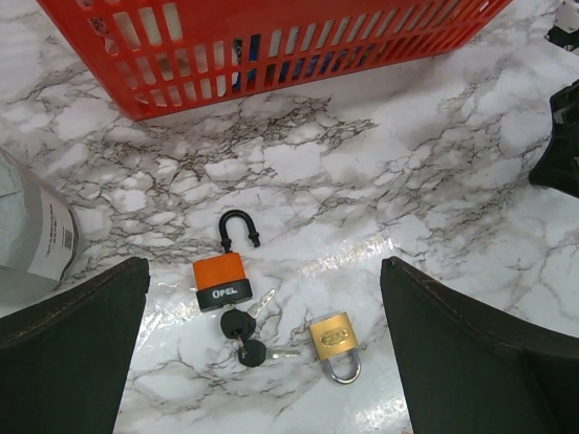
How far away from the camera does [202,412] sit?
33.5cm

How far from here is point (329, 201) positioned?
1.322 feet

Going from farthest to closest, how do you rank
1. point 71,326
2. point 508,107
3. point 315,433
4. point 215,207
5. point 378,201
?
point 508,107, point 378,201, point 215,207, point 315,433, point 71,326

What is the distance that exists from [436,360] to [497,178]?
15.52 inches

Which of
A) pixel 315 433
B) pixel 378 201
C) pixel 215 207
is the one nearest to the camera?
pixel 315 433

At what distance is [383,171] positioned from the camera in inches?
16.56

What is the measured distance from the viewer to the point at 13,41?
0.402 m

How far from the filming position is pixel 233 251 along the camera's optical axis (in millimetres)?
376

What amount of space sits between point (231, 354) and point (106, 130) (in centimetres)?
24.1

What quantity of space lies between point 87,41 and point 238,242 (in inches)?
7.86

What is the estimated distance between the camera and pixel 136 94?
1.124 ft

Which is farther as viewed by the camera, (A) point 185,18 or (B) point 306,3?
(B) point 306,3

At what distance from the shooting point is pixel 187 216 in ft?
1.242

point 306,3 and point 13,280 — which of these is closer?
point 13,280

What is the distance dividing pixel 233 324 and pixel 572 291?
338mm

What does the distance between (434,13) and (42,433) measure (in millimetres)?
414

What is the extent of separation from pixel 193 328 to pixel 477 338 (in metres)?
0.307

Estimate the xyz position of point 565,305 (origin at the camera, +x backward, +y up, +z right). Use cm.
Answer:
(-40.8, -8.8, 27.4)

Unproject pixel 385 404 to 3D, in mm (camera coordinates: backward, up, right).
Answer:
(-358, -163, 84)

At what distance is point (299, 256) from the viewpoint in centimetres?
38.3

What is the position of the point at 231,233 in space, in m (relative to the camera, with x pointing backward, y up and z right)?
(-0.380, -0.015, -0.054)

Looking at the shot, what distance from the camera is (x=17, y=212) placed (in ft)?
0.821
